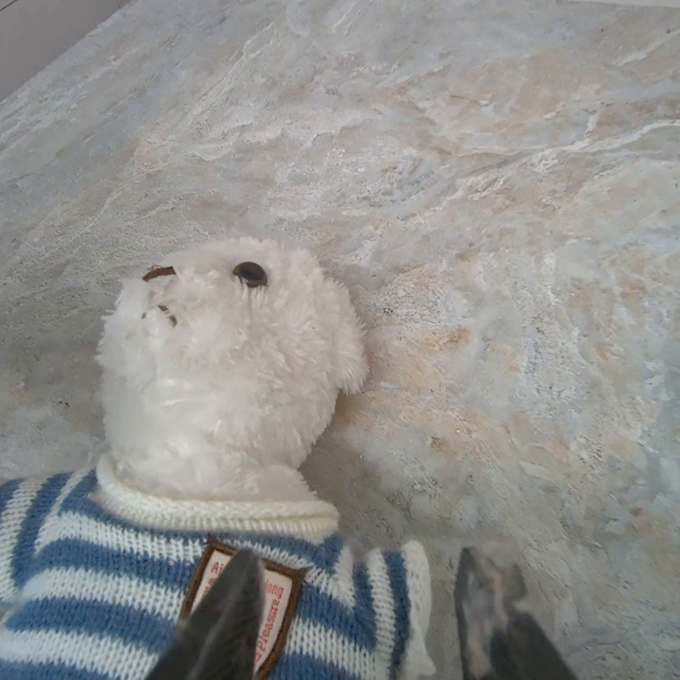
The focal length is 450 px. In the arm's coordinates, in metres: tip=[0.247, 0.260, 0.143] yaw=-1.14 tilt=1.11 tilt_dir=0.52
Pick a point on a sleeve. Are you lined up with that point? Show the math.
Sleeve: at (400, 586)
Where the gripper would land if lowered straight down: (381, 612)
Error right in the picture ≈ 0.006 m
Error up in the picture ≈ 0.007 m
Picture right, in the arm's axes = (cos(yaw), sin(yaw)) = (cos(-1.14), sin(-1.14)) = (0.418, -0.909)
Picture up, in the arm's axes = (-sin(yaw), cos(yaw)) = (0.909, 0.418)
Move = error right × picture right + error up × picture up = 0.006 × (0.418, -0.909) + 0.007 × (0.909, 0.418) = (0.009, -0.003) m
Target = tip + move = (0.247, 0.260) + (0.009, -0.003) = (0.256, 0.257) m
Distance to move = √(0.009² + (-0.003)²) = 0.009 m
Lined up (within 0.02 m)? 0.009 < 0.02, so yes
